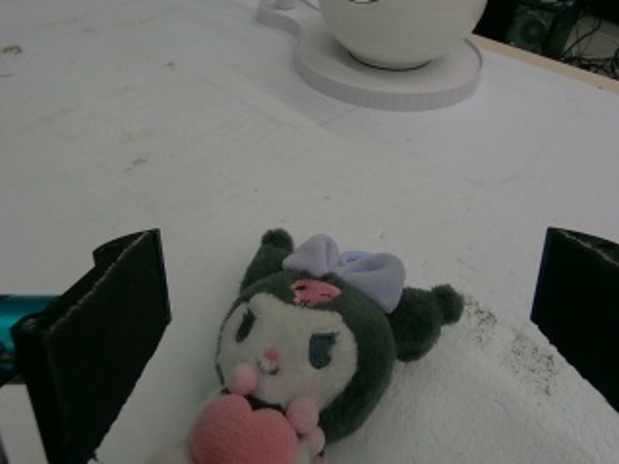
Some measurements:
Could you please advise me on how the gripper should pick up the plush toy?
Close the jaws gently around its soft body or head, and avoid tugging on the bow.

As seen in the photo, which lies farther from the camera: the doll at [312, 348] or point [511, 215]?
Point [511, 215].

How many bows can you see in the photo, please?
There is one bow in the photo.

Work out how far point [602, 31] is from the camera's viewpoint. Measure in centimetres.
154.1 centimetres.

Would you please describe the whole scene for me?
A dark and white plush toy with a pale purple bow and a pink heart lies on a white, slightly marked surface between two black gripper jaws. Behind it, a rounded white object rests on a pale, flat base. Some dark cables are visible in the top right corner, beyond the edge of the surface.

